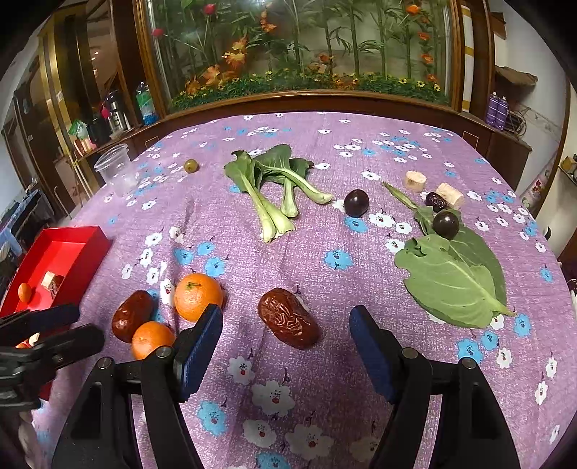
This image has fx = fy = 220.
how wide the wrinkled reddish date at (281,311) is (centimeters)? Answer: Approximately 2.5 centimeters.
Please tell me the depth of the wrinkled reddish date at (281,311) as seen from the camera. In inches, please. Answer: The camera is 5.2 inches from the wrinkled reddish date at (281,311).
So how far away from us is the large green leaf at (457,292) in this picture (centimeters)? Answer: 13.5 centimeters, roughly.
